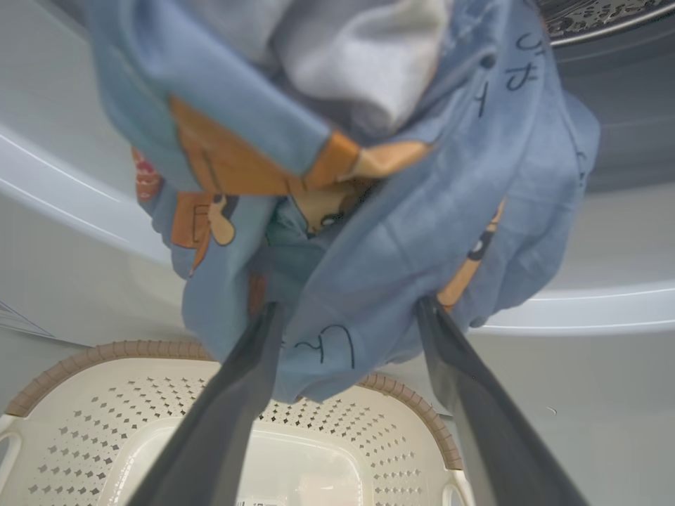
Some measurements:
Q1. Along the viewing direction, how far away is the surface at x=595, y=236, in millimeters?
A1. Around 160mm

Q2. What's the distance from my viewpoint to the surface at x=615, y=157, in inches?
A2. Around 5.4in

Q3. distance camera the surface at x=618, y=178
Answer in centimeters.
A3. Around 14.3cm

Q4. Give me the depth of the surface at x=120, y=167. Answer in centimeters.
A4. Around 16.5cm

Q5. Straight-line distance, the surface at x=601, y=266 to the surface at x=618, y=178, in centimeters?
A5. Around 4.7cm

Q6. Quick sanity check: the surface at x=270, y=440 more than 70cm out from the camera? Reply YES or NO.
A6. NO

